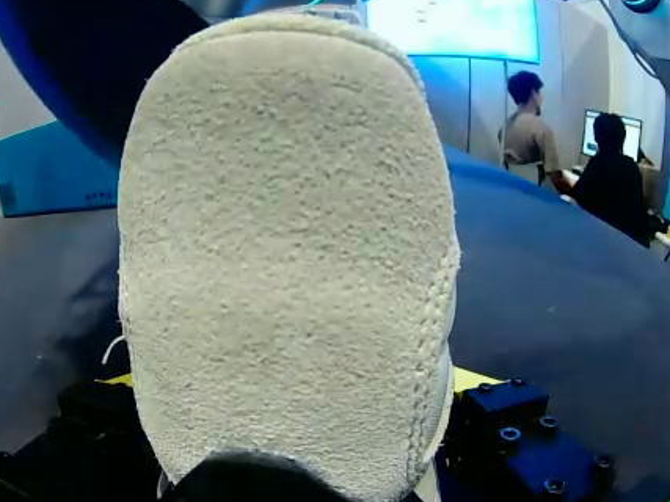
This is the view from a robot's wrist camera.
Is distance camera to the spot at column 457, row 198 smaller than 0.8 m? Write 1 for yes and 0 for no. 1
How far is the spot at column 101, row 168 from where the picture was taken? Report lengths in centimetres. About 35.8 cm.
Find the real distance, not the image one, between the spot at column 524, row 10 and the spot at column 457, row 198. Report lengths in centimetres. About 173.7 cm.
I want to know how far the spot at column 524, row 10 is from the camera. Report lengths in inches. About 48.4 in.
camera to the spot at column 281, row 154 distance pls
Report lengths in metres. About 0.047 m.
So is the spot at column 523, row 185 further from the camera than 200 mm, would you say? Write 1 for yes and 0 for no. 1
